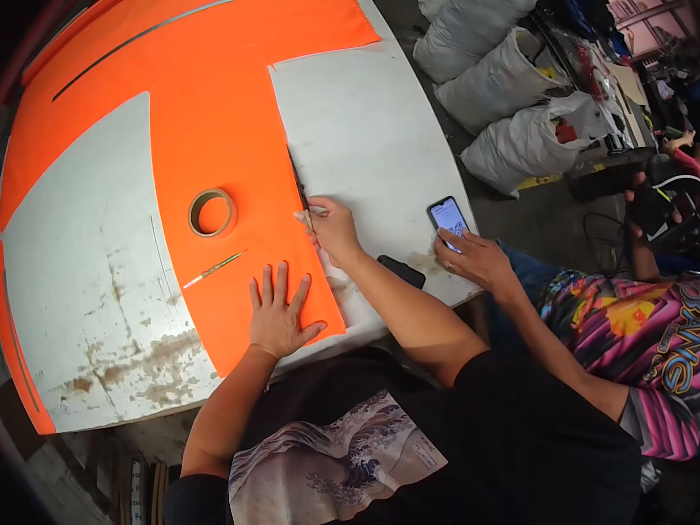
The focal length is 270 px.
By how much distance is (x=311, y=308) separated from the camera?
19.54 inches

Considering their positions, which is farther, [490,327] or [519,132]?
[519,132]

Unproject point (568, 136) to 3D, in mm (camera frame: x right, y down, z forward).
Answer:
(1005, -614, 853)

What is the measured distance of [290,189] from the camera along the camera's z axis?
481 mm

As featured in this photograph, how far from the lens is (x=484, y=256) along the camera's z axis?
42.3 centimetres

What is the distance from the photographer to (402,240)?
1.717 ft

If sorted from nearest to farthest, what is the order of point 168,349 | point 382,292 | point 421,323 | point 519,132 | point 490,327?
1. point 421,323
2. point 382,292
3. point 168,349
4. point 490,327
5. point 519,132

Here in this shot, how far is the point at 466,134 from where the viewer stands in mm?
1368

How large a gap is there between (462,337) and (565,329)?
0.964 ft

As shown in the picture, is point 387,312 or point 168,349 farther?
point 168,349

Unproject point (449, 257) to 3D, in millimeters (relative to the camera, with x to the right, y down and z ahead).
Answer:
(181, -9, 467)

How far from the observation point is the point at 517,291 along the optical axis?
39.4 cm

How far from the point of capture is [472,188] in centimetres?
143.6

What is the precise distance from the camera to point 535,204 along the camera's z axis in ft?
4.814

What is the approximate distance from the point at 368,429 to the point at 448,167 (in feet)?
1.703

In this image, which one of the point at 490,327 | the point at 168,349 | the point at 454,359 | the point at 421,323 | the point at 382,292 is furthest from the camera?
the point at 490,327

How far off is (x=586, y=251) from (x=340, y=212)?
225.3 cm

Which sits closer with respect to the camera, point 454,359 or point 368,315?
point 454,359

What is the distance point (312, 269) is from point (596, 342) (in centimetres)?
55.8

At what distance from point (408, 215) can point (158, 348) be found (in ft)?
1.925

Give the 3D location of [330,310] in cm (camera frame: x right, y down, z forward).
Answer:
(-3.4, 8.4, 47.5)

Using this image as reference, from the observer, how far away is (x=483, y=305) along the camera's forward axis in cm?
57.1

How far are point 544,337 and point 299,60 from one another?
73.9cm
